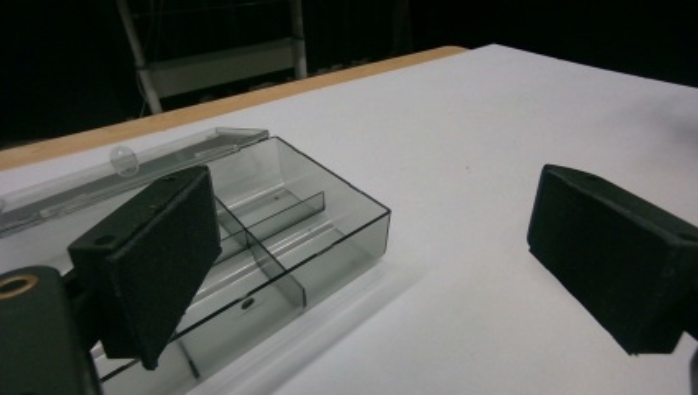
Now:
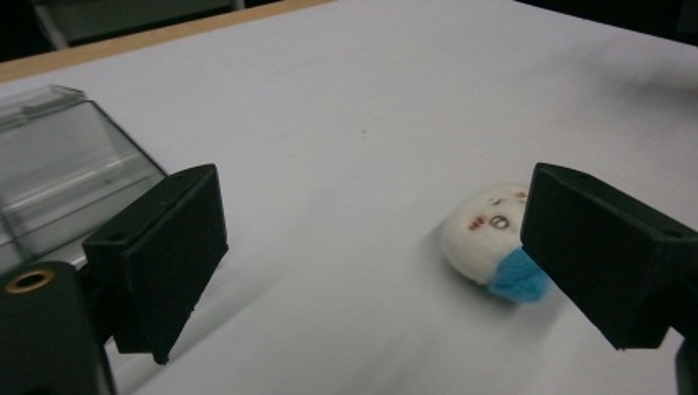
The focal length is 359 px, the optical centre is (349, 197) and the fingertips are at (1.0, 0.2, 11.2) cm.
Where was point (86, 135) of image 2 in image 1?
[267, 162]
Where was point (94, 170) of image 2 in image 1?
[266, 189]
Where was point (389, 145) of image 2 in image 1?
[491, 178]
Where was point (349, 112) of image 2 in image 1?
[452, 153]
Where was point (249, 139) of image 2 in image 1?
[376, 170]
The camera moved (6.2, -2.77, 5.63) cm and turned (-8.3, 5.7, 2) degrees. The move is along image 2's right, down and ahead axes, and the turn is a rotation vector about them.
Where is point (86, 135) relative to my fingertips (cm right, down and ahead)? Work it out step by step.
Same point in image 1: (267, 162)
Lens distortion: small
Corrected for the turn = (267, 162) rotated by (8.3, -5.7, -2) degrees = (224, 110)
Shift in x = 224 - 86 = 138 px
Pixels from centre = 224 - 349 = -125 px
Depth = (focal length × move right - pixels from centre × move ahead) / shift = (359 × 6.2 - (-125) × 5.63) / 138 = (2225.8 - (-703.75)) / 138 = 2929.55 / 138 = 21.2 cm
Right of the camera ≈ -15.7 cm
Down from the camera ≈ -3.7 cm
From the fingertips = (right, down, depth) - fingertips = (-15.7, -3.7, 21.2) - (1.0, 0.2, 11.2) = (-16.7, -3.9, 10.0) cm
Would the fingertips close on that exact spot? no
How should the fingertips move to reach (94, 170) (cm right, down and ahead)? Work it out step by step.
Same point in image 1: (266, 189)
Lens distortion: small
Corrected for the turn = (266, 189) rotated by (8.3, -5.7, -2) degrees = (225, 139)
Shift in x = 225 - 94 = 131 px
Pixels from centre = 225 - 349 = -124 px
Depth = (focal length × move right - pixels from centre × move ahead) / shift = (359 × 6.2 - (-124) × 5.63) / 131 = (2225.8 - (-698.12)) / 131 = 2923.92 / 131 = 22.3 cm
Right of the camera ≈ -16.0 cm
Down from the camera ≈ -1.7 cm
From the fingertips = (right, down, depth) - fingertips = (-16.0, -1.7, 22.3) - (1.0, 0.2, 11.2) = (-17.0, -1.9, 11.1) cm
Would the fingertips close on that exact spot? no
